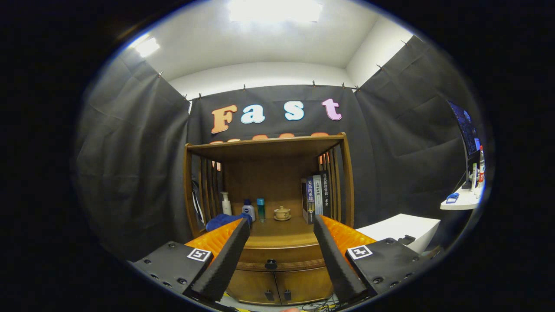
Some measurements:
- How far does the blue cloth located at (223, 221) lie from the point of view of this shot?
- 512 mm
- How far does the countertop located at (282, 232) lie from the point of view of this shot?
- 527 mm
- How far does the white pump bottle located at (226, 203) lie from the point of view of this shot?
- 681 mm
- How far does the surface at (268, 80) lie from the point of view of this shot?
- 1715 mm
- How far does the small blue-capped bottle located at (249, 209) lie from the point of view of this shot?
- 686 mm
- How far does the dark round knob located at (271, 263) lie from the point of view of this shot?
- 342 mm
